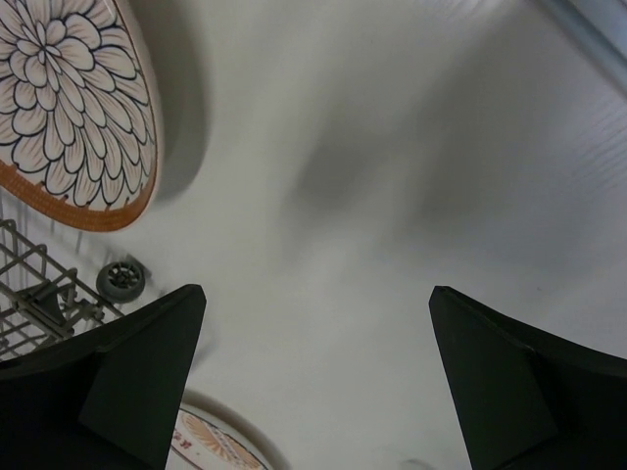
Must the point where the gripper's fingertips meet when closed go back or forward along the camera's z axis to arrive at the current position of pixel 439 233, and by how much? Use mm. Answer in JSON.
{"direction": "forward", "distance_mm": 33}

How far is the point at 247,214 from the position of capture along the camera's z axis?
0.751 feet

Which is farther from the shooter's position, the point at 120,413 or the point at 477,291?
the point at 477,291

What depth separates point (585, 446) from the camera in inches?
2.53

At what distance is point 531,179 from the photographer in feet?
0.50

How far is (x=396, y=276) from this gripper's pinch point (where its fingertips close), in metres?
0.07

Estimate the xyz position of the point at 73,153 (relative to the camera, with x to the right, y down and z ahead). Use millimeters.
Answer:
(-161, -56, 248)

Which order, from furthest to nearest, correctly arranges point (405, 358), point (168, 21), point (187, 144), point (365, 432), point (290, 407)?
point (290, 407) > point (365, 432) > point (405, 358) > point (187, 144) > point (168, 21)

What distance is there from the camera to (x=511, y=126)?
0.14 meters

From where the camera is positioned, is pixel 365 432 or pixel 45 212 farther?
pixel 365 432

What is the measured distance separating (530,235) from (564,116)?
52mm

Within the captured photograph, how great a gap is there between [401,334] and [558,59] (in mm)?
162

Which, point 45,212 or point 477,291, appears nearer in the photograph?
point 477,291

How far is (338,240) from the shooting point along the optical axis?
211 millimetres

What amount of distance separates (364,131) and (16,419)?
0.487ft

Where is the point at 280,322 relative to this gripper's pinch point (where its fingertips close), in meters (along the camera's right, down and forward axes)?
(-0.026, 0.038, 0.130)

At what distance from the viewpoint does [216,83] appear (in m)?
0.18

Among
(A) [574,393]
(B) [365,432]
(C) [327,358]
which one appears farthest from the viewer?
(B) [365,432]

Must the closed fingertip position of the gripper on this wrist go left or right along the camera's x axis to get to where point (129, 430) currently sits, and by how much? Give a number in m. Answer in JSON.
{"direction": "left", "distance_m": 0.044}

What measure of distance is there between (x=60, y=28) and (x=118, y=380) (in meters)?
0.20

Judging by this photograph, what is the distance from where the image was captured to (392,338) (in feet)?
0.78

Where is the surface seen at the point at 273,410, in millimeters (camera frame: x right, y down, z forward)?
(-45, 165, 369)

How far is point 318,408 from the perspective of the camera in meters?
0.33

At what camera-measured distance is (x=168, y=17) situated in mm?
175

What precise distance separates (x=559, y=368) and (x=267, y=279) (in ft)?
0.66

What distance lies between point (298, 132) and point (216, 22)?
0.193ft

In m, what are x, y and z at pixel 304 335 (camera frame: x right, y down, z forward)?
(-0.012, 0.069, 0.276)
